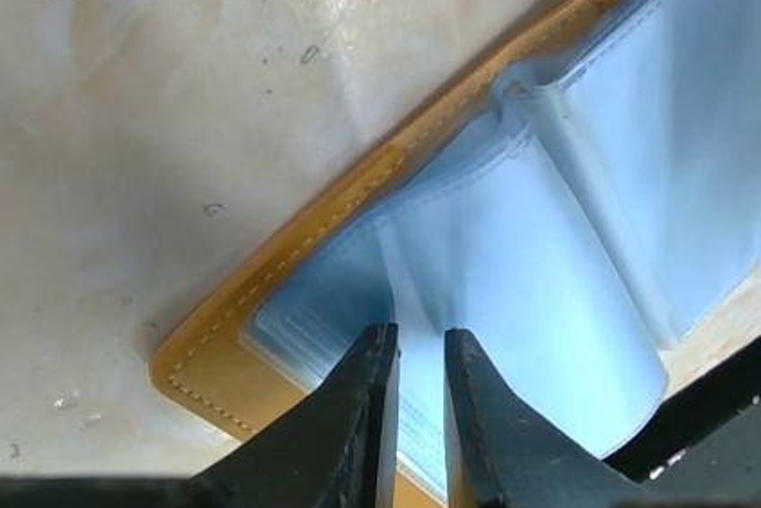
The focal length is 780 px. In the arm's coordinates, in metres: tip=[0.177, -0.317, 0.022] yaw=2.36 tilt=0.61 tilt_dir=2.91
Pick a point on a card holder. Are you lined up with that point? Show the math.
Card holder: at (214, 374)
Going straight down, the gripper lands at: (410, 344)
Gap right in the picture ≈ -0.036 m
Gap up in the picture ≈ 0.004 m
Picture right, in the arm's axes = (cos(yaw), sin(yaw)) = (cos(2.36), sin(2.36)) = (-0.710, 0.704)
Picture up, in the arm's axes = (-sin(yaw), cos(yaw)) = (-0.704, -0.710)
Move = gap right * picture right + gap up * picture up = -0.036 * (-0.710, 0.704) + 0.004 * (-0.704, -0.710) = (0.023, -0.028) m
Target = tip + move = (0.177, -0.317) + (0.023, -0.028) = (0.200, -0.345) m
Length of the move = sqrt(0.023^2 + (-0.028)^2) = 0.036 m
Lined up (within 0.02 m)? 0.036 >= 0.02, so no
